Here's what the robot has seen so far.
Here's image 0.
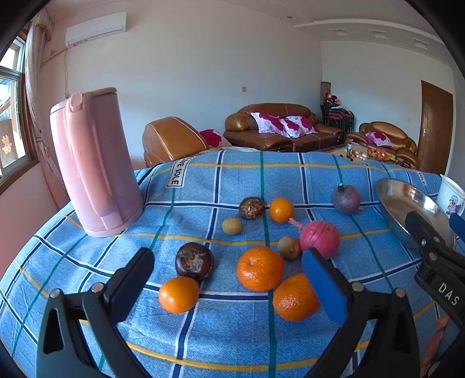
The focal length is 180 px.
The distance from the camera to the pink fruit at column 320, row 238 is 0.17 m.
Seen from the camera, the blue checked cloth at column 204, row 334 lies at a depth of 0.12 m.
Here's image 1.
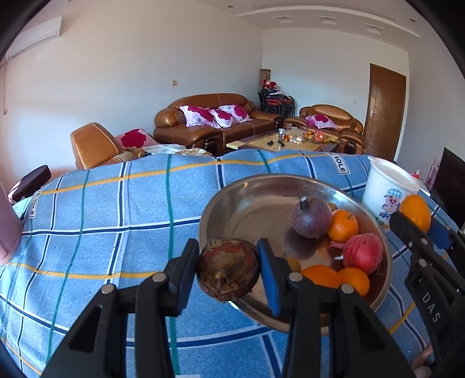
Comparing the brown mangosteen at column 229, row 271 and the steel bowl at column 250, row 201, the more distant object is the steel bowl.
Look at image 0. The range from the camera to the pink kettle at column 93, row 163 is 0.15 m.
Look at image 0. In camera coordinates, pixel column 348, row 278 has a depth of 0.15 m.
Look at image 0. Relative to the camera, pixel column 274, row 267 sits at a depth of 0.15 m.
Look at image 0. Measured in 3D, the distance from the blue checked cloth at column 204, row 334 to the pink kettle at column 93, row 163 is 0.21 m.
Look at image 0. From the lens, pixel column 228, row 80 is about 2.24 m away.
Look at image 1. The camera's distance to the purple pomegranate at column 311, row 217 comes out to 0.18 m.
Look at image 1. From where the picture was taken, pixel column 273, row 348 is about 0.11 m away.
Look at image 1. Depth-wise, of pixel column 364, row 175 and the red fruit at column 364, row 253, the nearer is the red fruit at column 364, row 253.
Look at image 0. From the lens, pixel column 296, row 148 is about 2.10 m away.
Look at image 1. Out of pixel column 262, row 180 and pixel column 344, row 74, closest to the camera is pixel column 262, row 180.
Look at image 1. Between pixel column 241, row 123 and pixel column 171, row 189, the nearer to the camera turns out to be pixel column 171, row 189.
